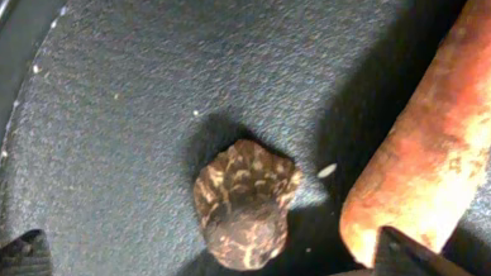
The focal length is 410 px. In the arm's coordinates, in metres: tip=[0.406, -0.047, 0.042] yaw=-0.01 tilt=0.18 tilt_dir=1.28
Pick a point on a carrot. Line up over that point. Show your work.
Carrot: at (411, 194)
Spot straight below the gripper: (206, 176)
Gap right in the picture ≈ 0.059 m
Gap up in the picture ≈ 0.002 m
Picture right, in the arm's axes = (cos(yaw), sin(yaw)) = (cos(-0.01), sin(-0.01)) = (1.000, -0.010)
Picture up, in the arm's axes = (-sin(yaw), cos(yaw)) = (0.010, 1.000)
Move = gap right × picture right + gap up × picture up = 0.059 × (1.000, -0.010) + 0.002 × (0.010, 1.000) = (0.059, 0.001) m
Goal = tip + move = (0.406, -0.047) + (0.059, 0.001) = (0.465, -0.046) m
Distance to move = √(0.059² + 0.001²) = 0.059 m
Lined up before moving (within 0.02 m)? 0.059 ≥ 0.02, so no
